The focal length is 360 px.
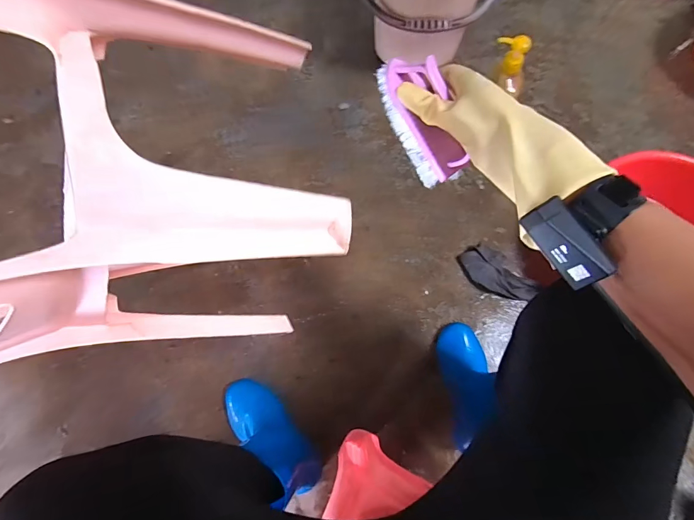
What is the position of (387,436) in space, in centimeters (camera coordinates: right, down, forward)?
(7.9, 34.4, 69.3)

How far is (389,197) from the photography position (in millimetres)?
856

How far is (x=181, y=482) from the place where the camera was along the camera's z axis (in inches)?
13.72

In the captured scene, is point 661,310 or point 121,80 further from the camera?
point 121,80

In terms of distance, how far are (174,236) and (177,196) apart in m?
0.04

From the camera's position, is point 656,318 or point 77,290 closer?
point 656,318

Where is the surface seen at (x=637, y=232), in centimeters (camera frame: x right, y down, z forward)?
(21.4, -2.0, 26.2)

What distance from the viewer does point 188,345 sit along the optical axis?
0.73 m

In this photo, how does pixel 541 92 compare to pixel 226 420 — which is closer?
pixel 226 420

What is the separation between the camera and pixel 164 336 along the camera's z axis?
1.524ft

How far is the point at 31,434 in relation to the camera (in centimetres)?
71.3

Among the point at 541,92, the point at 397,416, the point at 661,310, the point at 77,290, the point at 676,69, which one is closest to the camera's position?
the point at 661,310

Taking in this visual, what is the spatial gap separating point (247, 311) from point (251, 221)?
0.39 metres

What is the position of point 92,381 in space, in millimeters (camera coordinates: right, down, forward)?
(-520, 247, 726)

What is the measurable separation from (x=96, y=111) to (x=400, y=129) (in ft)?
0.97

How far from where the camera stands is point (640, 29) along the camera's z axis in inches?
38.26

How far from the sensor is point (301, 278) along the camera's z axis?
791 millimetres

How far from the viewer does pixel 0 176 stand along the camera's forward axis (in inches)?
36.28

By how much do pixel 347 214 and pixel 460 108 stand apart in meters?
0.18

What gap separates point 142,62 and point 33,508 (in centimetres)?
101.3

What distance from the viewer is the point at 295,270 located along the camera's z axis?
2.604 feet

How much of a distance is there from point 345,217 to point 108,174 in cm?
25.0

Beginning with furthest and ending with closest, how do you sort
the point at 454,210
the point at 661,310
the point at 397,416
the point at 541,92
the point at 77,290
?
the point at 541,92 > the point at 454,210 > the point at 397,416 > the point at 77,290 > the point at 661,310
